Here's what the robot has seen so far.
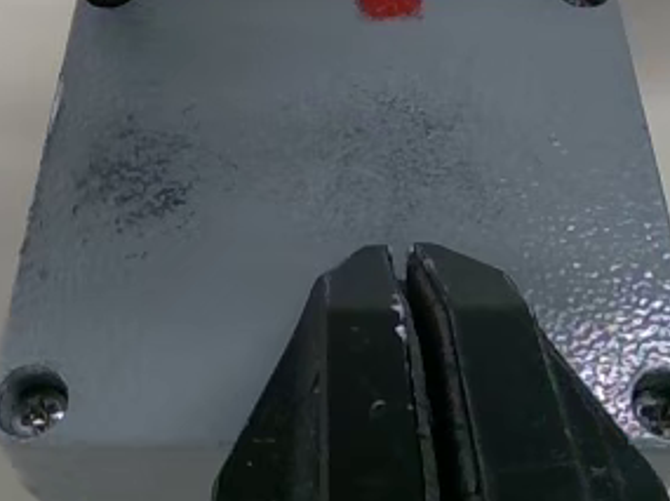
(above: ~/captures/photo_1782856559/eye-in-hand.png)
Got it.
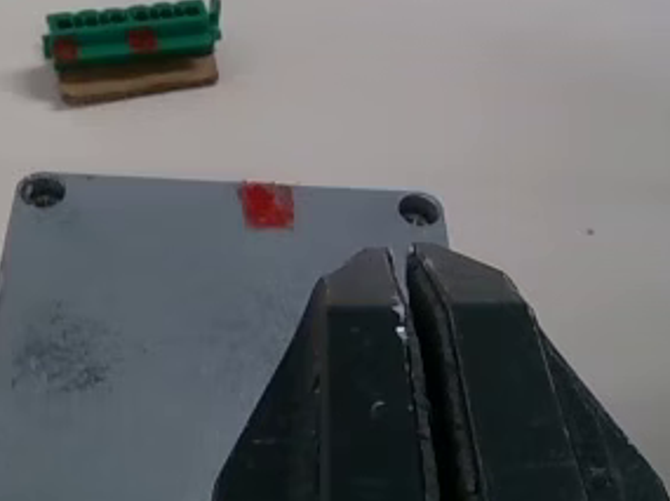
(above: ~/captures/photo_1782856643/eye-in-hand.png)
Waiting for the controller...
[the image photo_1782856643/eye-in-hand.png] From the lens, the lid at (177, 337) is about 138 mm away.
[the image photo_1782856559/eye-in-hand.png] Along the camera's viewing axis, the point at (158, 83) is 115 mm out.
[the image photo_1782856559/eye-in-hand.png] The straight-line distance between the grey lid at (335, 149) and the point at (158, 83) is 24 mm.
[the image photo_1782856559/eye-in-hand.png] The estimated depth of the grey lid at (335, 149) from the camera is 111 mm.
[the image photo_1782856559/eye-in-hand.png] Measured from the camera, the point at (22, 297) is 100 mm away.
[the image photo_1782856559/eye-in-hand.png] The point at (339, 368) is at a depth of 78 mm.
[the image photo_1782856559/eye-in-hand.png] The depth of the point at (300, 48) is 119 mm.
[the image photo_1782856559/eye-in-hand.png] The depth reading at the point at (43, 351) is 97 mm.
